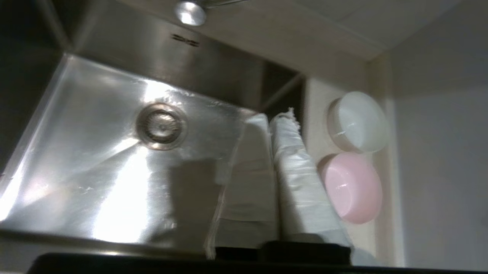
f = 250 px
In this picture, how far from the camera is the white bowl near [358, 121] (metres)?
0.473 metres
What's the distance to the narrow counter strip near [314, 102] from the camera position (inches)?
19.8 inches
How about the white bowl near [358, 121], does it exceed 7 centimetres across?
yes
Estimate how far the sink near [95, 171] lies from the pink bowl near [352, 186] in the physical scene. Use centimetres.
51.4 centimetres
